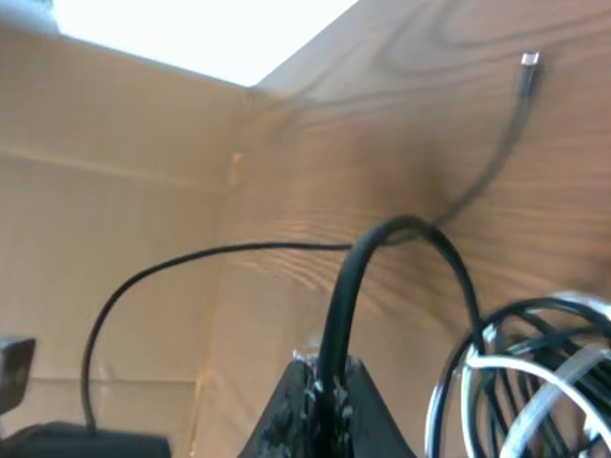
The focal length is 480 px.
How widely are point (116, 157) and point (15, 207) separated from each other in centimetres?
18.9

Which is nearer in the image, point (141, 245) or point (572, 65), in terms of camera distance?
point (572, 65)

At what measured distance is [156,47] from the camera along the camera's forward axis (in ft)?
2.856

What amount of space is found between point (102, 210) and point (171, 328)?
0.258 m

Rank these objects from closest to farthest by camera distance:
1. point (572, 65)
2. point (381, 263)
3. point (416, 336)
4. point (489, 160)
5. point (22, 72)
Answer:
1. point (572, 65)
2. point (489, 160)
3. point (416, 336)
4. point (381, 263)
5. point (22, 72)

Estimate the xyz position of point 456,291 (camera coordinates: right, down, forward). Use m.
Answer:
(0.107, 0.044, 0.335)

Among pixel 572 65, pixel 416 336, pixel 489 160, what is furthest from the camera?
pixel 416 336

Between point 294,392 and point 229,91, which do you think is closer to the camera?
point 294,392

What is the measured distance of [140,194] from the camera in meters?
0.908

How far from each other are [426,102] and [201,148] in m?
0.634

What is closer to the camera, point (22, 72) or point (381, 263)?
point (381, 263)

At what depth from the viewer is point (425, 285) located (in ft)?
1.204

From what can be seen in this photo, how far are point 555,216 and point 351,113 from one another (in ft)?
0.968

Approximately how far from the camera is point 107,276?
885mm

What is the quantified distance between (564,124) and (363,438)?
27.1 centimetres

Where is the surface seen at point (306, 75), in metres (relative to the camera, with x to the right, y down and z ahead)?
(0.001, -0.216, 0.670)

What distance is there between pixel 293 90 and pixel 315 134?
0.137 meters

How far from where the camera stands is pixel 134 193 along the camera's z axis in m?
0.904

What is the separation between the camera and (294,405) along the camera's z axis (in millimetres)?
72

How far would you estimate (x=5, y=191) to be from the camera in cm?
82.6

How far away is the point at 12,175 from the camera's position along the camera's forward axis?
32.66 inches

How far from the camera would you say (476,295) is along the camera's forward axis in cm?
31.6

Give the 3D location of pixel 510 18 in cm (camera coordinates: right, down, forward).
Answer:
(14.2, -14.7, 32.6)
